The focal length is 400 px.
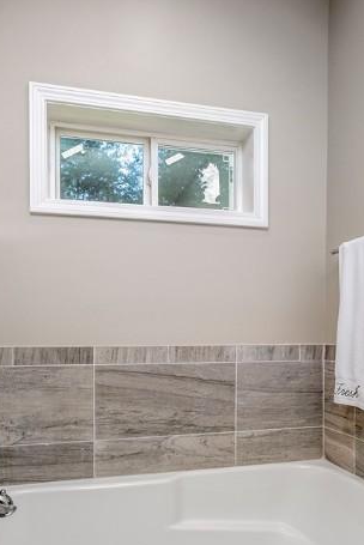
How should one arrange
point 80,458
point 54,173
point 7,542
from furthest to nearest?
point 54,173 → point 80,458 → point 7,542

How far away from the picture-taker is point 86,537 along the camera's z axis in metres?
1.40

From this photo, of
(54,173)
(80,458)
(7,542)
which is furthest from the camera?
(54,173)

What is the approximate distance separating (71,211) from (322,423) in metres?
1.49

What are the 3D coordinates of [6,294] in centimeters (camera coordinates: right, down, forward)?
(-69, 10, 160)

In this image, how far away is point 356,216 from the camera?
71.6 inches

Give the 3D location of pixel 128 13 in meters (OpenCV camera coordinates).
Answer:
(-0.23, -1.05, 1.90)

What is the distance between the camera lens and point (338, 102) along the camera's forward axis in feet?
6.62

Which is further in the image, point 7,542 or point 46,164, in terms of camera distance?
point 46,164

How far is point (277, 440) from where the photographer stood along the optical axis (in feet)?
5.87

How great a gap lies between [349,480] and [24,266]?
157 cm

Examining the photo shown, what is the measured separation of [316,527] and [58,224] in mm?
1653

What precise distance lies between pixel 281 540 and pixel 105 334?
116 cm

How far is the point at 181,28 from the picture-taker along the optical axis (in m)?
1.96

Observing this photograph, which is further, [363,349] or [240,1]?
[240,1]

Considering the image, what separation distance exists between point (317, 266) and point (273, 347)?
0.46 metres

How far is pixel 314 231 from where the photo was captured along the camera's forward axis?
201 centimetres

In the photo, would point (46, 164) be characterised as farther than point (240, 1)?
No

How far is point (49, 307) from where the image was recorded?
1.63 meters

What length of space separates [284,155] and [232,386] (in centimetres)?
110

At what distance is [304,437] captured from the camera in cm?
183

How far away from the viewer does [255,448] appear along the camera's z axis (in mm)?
1754

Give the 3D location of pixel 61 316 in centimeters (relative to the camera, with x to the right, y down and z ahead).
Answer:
(-49, 19, 163)
